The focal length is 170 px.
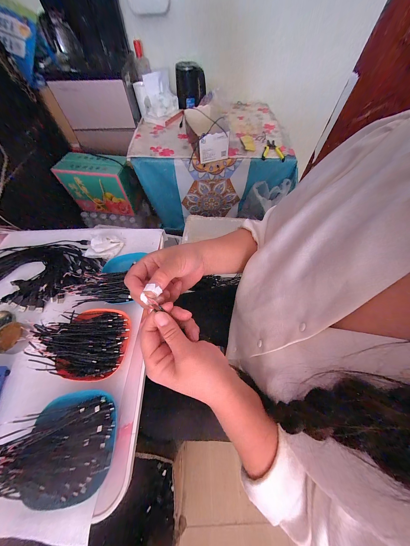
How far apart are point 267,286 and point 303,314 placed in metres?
0.07

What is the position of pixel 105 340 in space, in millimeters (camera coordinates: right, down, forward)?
(-209, 141, 363)

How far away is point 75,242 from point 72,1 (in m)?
0.87

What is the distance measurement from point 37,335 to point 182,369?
345 mm

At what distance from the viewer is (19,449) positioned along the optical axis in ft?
0.88

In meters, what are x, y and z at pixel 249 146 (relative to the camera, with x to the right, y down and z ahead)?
(0.192, -0.550, 0.752)

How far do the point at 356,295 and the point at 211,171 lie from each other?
76.9 cm

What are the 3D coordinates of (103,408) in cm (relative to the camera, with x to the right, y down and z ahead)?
(-18.6, 24.8, 31.6)

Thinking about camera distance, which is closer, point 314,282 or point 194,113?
point 314,282

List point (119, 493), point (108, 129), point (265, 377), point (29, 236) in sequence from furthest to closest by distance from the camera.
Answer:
point (108, 129)
point (29, 236)
point (119, 493)
point (265, 377)

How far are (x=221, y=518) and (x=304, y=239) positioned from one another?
0.93 metres

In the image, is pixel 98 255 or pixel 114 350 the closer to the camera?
pixel 114 350

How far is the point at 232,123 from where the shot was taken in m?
0.87

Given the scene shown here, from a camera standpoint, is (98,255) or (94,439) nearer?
(94,439)

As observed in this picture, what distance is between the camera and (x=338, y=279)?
0.596ft

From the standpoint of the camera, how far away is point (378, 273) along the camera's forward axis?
0.510 feet

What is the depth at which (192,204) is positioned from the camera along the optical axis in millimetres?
912

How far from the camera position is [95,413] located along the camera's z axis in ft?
1.01

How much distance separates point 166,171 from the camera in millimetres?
756

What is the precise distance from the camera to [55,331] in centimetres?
35.1

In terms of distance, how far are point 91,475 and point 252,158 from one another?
3.286ft

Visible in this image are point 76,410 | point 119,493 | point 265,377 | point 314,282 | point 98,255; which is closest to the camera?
point 314,282

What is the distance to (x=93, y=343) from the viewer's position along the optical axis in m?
0.35
